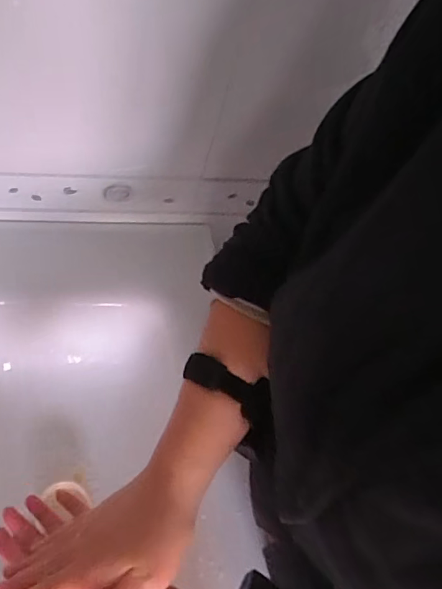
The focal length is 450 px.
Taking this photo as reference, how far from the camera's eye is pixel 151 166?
0.58 m

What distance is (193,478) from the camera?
1.126 ft

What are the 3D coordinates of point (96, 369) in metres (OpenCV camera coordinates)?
(-0.190, 0.108, 0.622)

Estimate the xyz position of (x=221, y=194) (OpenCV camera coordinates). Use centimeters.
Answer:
(-1.3, -14.3, 65.0)

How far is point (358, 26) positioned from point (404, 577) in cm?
48.6

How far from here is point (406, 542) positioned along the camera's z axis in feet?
0.61

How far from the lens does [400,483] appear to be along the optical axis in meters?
0.19

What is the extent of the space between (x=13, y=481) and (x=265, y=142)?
1.839 feet

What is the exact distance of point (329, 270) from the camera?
25.7 centimetres

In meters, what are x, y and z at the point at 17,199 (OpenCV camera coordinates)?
(-0.291, -0.133, 0.572)

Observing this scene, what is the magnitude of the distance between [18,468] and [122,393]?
0.580 ft

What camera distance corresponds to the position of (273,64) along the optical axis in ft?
1.62

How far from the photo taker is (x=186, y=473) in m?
0.34

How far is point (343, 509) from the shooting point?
0.21 meters

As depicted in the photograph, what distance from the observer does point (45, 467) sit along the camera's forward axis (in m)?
0.59

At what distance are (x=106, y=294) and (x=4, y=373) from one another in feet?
0.59
